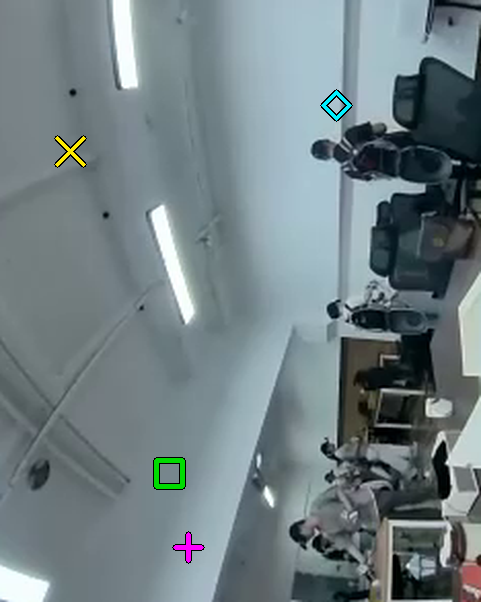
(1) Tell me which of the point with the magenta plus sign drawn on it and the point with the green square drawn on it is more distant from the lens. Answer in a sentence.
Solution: The point with the green square drawn on it is the farther one.
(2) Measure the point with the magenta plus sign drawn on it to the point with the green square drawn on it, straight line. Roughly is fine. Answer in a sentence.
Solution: It's about 0.8 m.
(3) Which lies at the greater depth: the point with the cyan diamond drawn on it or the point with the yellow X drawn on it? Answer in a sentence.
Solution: The point with the cyan diamond drawn on it is deeper.
